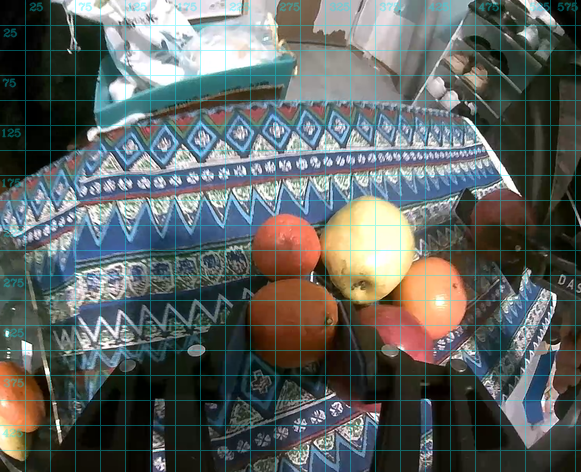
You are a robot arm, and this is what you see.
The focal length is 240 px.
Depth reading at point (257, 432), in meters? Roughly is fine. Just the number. 0.12
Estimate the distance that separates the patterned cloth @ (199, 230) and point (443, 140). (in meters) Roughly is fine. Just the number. 0.36
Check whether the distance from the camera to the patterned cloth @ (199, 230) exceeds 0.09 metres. yes
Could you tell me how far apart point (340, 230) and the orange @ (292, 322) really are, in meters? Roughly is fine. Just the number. 0.07
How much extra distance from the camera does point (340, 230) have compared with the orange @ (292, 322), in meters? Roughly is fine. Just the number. 0.05
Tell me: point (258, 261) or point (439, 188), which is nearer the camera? point (258, 261)
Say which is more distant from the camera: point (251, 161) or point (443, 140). point (443, 140)
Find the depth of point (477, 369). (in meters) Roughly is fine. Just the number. 0.15
